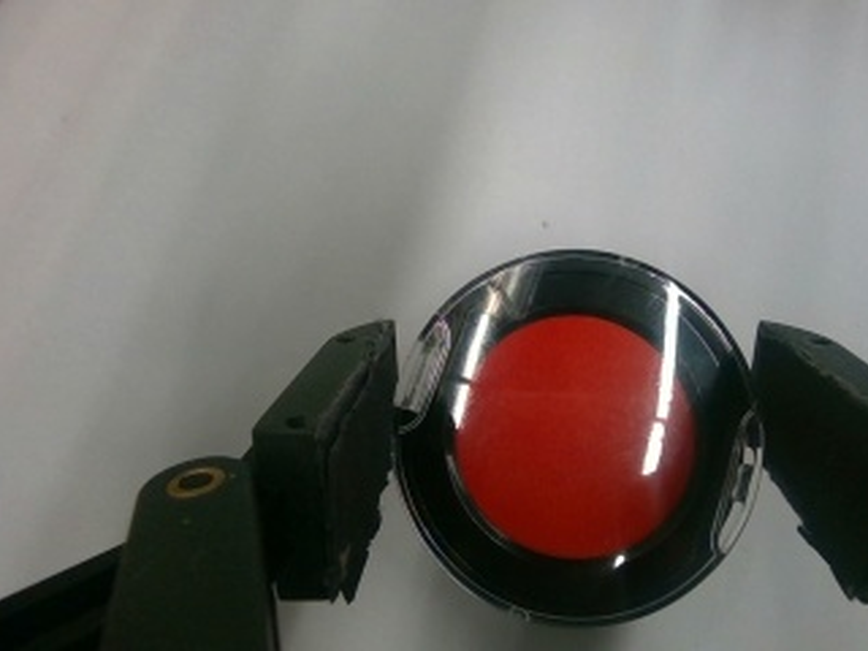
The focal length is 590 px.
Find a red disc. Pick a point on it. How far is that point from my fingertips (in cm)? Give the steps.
Where the fingertips would meet: pixel (574, 365), depth ≈ 11.4 cm
Red disc: pixel (573, 410), depth ≈ 8.9 cm
Forward = object depth − fingertip depth = 8.9 − 11.4 = -2.5 cm
Right of the fingertips ≈ -0.2 cm
Down from the fingertips ≈ 0.5 cm
Total distance = √(forward² + right² + down²) = √((-2.5)² + (-0.2)² + 0.5²) = 2.6 cm
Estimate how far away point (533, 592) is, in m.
0.08
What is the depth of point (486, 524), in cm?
8.6
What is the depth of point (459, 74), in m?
0.17
